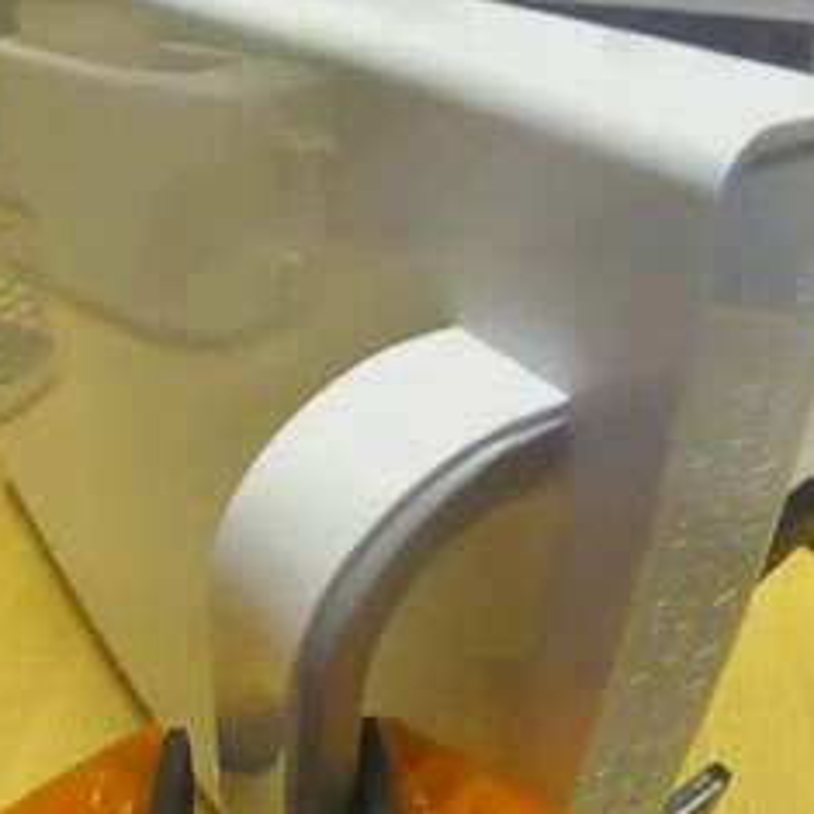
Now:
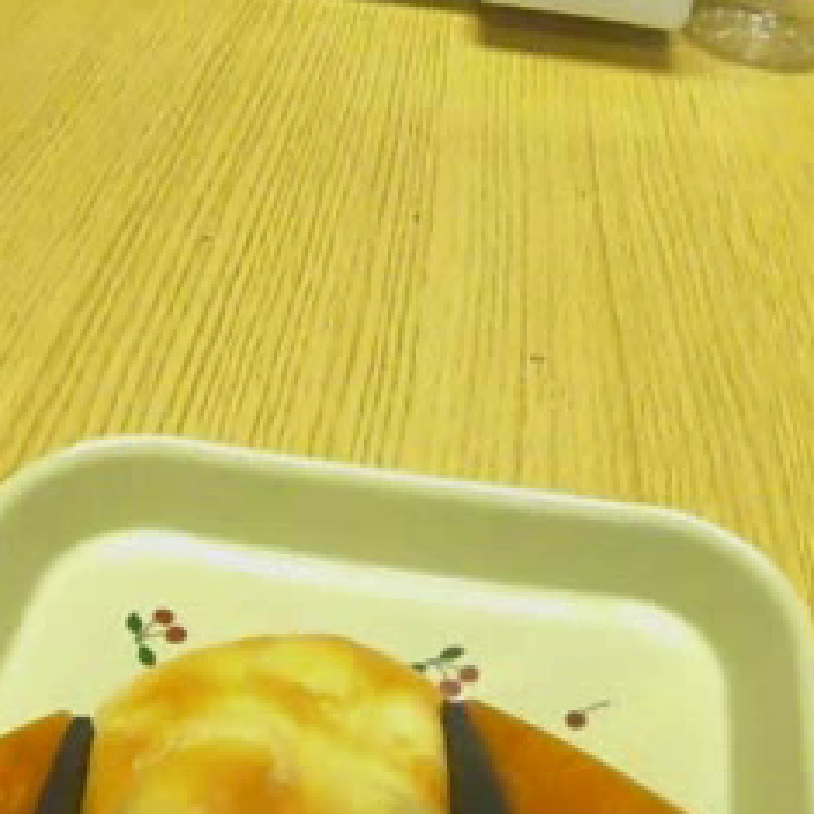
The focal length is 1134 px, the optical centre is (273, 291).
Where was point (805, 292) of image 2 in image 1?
out of view
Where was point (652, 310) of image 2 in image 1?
out of view
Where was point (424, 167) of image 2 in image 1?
out of view
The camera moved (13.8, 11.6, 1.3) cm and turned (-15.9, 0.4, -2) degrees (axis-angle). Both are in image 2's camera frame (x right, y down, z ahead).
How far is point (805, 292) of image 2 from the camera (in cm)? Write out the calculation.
Match in image 1: out of view, so can't triangulate
Depth by eye ≈ 28.8 cm
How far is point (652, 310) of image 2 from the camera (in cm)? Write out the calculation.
Match in image 1: out of view, so can't triangulate
Depth by eye ≈ 28.3 cm
